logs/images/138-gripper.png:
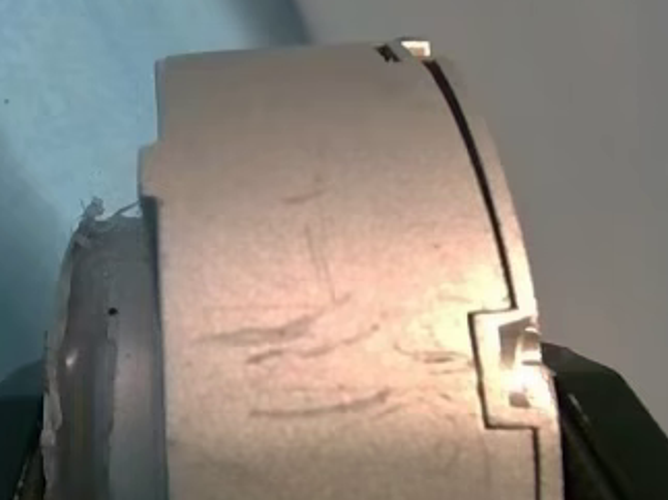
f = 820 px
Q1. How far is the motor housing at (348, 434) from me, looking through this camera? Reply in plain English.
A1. It's roughly 6.5 cm from the lens.

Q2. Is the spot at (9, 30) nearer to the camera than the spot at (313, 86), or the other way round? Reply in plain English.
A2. The spot at (313, 86) sits closer.

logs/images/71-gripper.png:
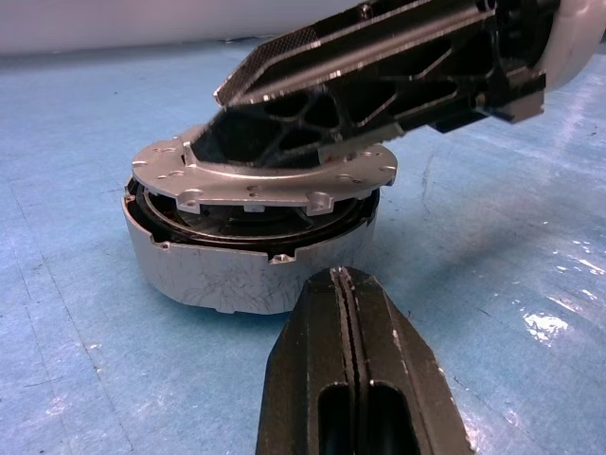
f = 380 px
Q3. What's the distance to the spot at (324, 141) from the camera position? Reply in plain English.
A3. 10.0 cm.

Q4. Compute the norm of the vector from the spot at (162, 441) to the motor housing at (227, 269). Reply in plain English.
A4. Looks like 4.9 cm.

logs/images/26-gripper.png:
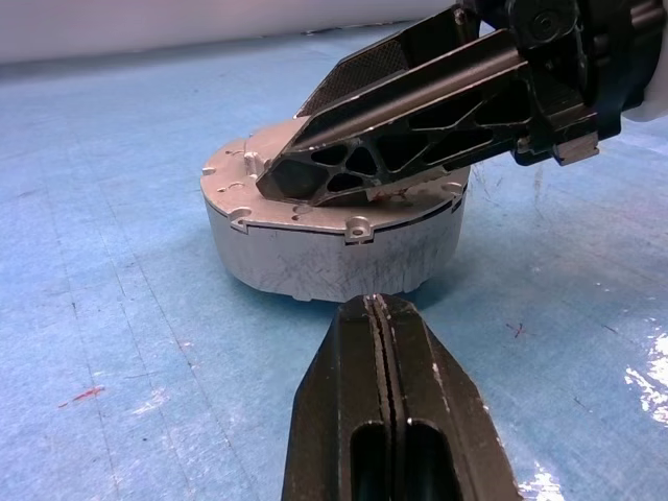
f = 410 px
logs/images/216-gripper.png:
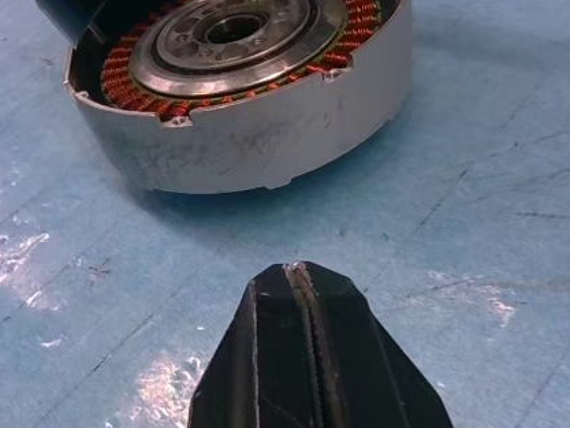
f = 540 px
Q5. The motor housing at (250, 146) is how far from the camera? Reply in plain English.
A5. Close to 12.5 cm.

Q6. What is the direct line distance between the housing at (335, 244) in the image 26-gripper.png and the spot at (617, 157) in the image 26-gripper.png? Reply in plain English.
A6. ~22.6 cm

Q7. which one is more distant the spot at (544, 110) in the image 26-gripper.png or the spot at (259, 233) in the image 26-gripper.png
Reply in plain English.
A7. The spot at (259, 233) in the image 26-gripper.png is the more distant one.

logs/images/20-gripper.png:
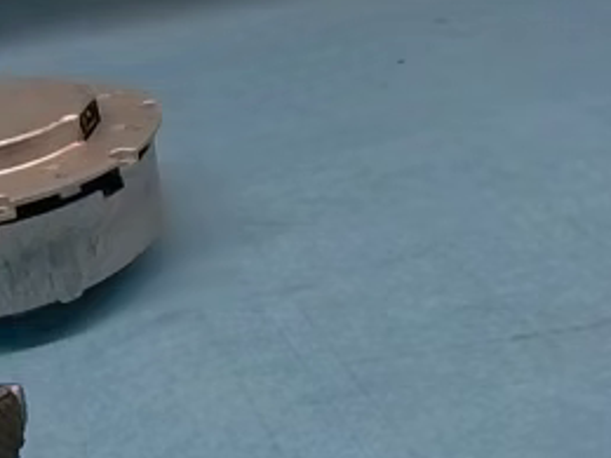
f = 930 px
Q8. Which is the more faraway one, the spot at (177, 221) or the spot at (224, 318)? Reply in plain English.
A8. The spot at (177, 221) is the more distant one.

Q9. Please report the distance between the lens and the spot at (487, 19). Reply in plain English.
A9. Around 40.4 cm.

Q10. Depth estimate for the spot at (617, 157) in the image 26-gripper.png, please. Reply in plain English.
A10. Approximately 25.4 cm.

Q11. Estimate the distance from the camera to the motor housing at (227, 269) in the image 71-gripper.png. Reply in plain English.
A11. The motor housing at (227, 269) in the image 71-gripper.png sits about 10.5 cm away.

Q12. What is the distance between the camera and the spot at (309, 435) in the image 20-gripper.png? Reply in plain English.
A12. The spot at (309, 435) in the image 20-gripper.png sits about 19.3 cm away.

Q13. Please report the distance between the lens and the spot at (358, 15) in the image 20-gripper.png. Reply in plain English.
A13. Somewhere near 41.5 cm.

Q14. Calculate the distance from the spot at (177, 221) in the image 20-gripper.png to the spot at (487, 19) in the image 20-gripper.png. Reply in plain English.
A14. Close to 20.0 cm.

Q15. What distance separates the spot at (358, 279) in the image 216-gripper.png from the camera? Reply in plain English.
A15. About 12.6 cm from the camera.

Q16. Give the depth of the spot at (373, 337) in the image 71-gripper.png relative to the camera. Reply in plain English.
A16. Estimated at 6.8 cm.

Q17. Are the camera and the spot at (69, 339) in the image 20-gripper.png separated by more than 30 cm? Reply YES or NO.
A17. NO

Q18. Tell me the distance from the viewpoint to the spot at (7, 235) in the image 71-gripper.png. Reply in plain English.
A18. I'd say 16.9 cm.

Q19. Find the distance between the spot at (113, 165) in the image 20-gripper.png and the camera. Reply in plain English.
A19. Maybe 22.9 cm.

